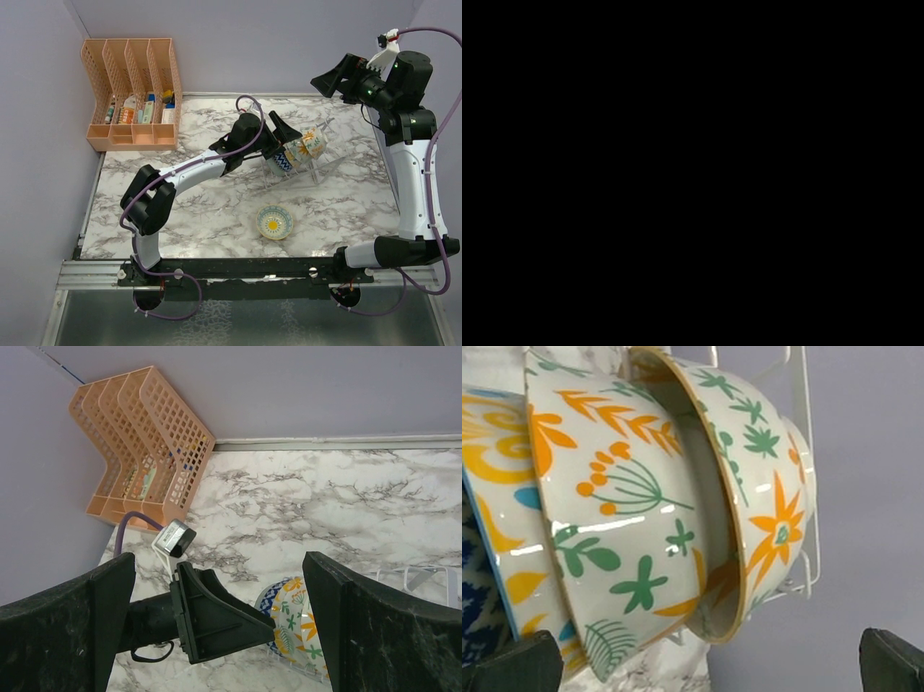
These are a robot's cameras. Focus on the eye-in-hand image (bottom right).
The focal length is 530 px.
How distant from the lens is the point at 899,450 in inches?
21.03

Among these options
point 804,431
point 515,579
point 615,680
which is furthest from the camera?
point 615,680

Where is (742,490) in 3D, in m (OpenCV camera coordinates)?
(0.015, -0.008, 0.165)

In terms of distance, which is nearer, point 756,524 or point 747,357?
point 756,524

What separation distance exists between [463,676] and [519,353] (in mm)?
322

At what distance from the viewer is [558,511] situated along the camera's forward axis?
5.70 inches

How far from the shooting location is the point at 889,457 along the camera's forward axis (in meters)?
0.540

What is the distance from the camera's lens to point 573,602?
149 mm

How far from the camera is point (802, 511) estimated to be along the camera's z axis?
192mm

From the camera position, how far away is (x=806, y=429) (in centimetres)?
28.2

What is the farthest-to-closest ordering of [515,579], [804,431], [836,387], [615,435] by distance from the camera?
[836,387], [804,431], [615,435], [515,579]

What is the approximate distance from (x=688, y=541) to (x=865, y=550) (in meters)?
0.449

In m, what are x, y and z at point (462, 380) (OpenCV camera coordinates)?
(-0.140, -0.083, 0.343)

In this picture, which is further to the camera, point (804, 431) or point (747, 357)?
point (747, 357)

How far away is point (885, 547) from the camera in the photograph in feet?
1.842

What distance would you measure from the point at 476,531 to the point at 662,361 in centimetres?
8.4

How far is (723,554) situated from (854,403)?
41.6cm

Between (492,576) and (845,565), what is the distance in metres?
0.493

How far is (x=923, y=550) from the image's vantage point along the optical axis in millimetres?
543

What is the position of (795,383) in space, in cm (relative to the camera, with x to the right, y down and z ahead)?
(5.3, -7.0, 28.1)

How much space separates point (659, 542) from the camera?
0.159m

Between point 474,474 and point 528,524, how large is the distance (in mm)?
18

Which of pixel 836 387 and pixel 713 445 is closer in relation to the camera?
pixel 713 445
